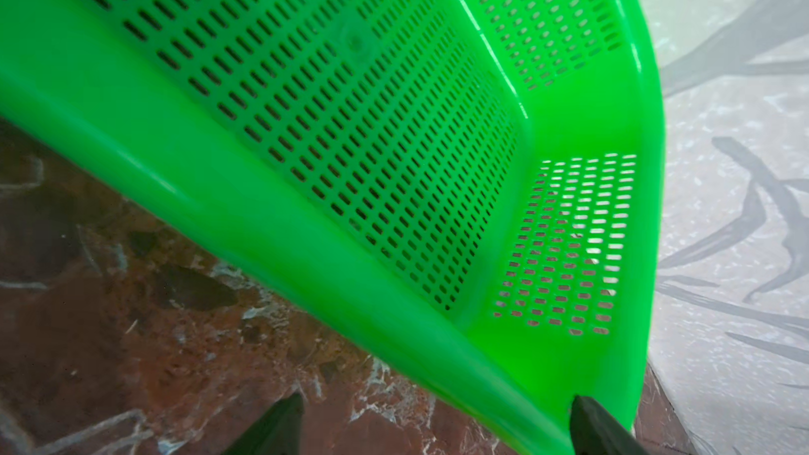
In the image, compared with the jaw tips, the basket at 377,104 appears higher.
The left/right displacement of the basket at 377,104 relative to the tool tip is 0.031 m left.
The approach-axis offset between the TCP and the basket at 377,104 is 0.132 m.
